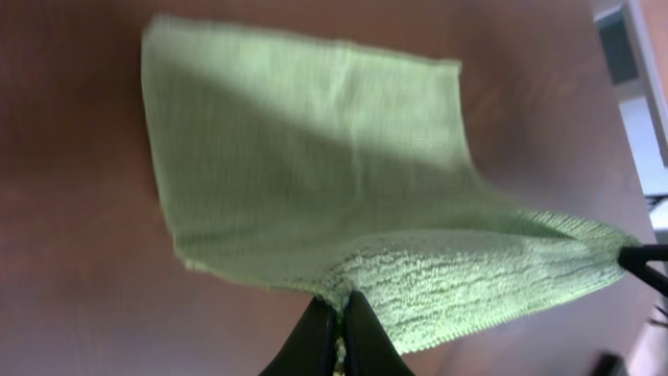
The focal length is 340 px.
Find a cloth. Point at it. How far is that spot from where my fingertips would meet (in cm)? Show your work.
Where the fingertips would meet: pixel (332, 308), depth ≈ 9.5 cm
Cloth: pixel (328, 198), depth ≈ 26.8 cm
Forward = object depth - fingertip depth = 26.8 - 9.5 = 17.3 cm
Right of the fingertips ≈ -0.5 cm
Down from the fingertips ≈ -2.6 cm
Straight-line distance = √(forward² + right² + down²) = √(17.3² + (-0.5)² + (-2.6)²) = 17.5 cm
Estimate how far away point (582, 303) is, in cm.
50.1
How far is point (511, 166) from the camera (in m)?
0.43
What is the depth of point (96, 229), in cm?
18.3
